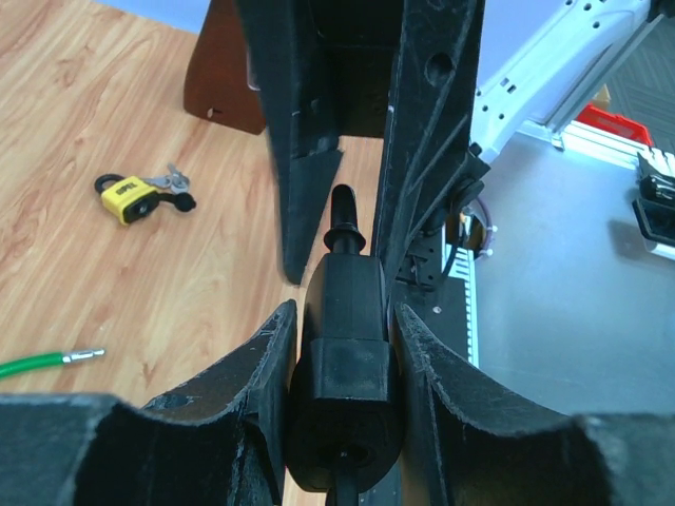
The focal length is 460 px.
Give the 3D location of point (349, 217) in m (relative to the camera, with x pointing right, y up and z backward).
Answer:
(0.004, 0.011, -0.148)

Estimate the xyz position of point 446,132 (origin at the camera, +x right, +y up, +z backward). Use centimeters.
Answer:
(3.9, 4.3, -16.1)

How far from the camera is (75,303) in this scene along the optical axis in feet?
1.425

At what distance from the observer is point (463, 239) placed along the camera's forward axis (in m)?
0.600

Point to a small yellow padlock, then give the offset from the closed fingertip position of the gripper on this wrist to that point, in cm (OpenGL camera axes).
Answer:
(129, 199), offset (-21.8, 7.4, -32.7)

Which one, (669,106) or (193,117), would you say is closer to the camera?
(193,117)

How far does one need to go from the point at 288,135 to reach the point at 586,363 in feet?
1.744

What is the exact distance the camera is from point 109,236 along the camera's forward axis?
18.87 inches

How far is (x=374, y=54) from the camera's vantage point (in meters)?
0.170

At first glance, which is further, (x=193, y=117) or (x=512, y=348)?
(x=193, y=117)

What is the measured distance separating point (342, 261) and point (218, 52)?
483mm

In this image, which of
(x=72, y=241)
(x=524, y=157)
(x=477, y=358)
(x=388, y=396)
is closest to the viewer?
(x=388, y=396)

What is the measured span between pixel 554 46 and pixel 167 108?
0.459 meters

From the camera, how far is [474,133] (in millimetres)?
460

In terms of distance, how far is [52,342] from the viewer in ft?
1.349

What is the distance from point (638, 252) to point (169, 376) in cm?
67.4

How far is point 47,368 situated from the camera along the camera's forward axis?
0.399m

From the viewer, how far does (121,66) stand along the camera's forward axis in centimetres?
61.3
